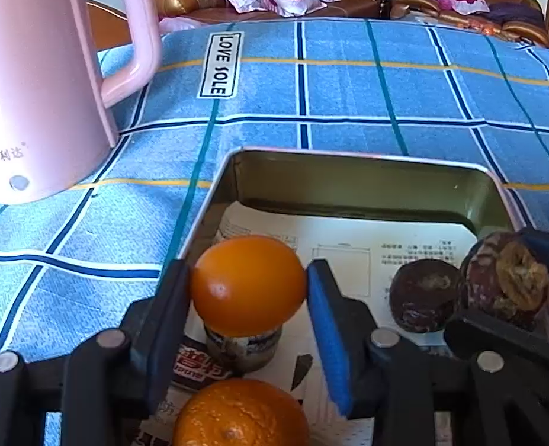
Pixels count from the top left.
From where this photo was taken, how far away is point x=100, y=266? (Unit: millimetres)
From where the picture was taken, point x=100, y=266 is about 188 mm away.
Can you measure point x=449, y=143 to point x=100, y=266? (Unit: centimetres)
The Euclidean distance from point x=449, y=143 to point x=100, y=266 measures 27.2 cm.
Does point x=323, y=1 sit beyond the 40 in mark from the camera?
Yep
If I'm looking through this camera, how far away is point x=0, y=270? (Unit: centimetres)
The camera sees point x=0, y=270 at a depth of 17.7 cm.
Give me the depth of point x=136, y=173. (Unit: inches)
Measured from the camera, point x=136, y=173 is 9.9 in away.
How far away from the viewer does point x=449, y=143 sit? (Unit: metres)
Along the camera's viewing axis, point x=449, y=143 is 0.270 m out.
